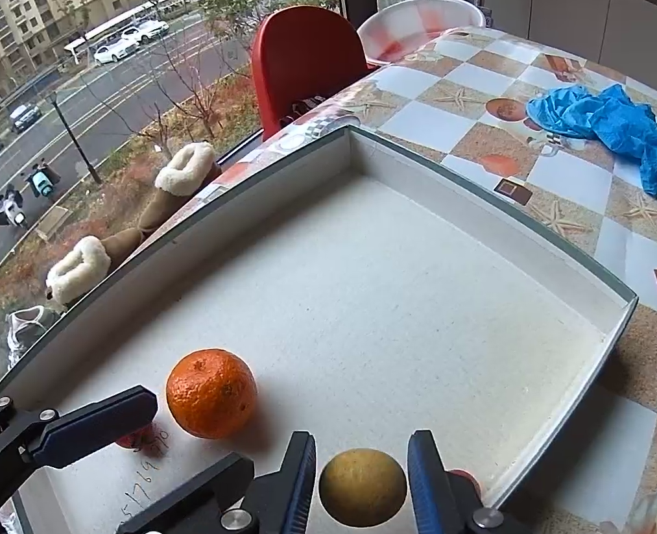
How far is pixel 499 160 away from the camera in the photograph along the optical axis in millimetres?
279

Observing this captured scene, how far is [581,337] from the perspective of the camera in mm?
172

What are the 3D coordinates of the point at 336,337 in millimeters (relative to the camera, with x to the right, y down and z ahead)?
(4, 34, 193)

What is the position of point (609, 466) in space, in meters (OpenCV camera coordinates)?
(0.127, 0.084, 0.129)

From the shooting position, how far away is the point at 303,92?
880 mm

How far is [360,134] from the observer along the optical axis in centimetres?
25.9

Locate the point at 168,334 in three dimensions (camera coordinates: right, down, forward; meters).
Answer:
(-0.089, 0.034, 0.208)

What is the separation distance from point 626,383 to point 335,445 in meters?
0.150

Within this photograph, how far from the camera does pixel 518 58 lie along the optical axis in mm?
424

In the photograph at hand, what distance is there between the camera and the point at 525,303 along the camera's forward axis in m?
0.191

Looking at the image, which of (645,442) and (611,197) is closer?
(645,442)

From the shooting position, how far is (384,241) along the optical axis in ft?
0.757

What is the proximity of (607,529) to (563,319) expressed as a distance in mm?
109

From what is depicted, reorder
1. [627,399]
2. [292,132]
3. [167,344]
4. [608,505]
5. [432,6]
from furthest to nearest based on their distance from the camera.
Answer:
[432,6] > [292,132] > [167,344] > [627,399] > [608,505]

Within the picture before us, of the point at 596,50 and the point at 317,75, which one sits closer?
the point at 317,75

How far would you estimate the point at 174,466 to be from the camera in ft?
0.517

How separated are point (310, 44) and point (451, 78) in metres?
0.592

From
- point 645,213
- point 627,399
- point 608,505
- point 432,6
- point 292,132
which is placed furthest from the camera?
point 432,6

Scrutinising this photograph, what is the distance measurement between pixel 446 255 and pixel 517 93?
25.9 centimetres

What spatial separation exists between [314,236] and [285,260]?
0.079ft

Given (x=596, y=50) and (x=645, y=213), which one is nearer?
(x=645, y=213)

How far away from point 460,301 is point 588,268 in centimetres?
7.0

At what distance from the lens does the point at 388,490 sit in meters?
0.095
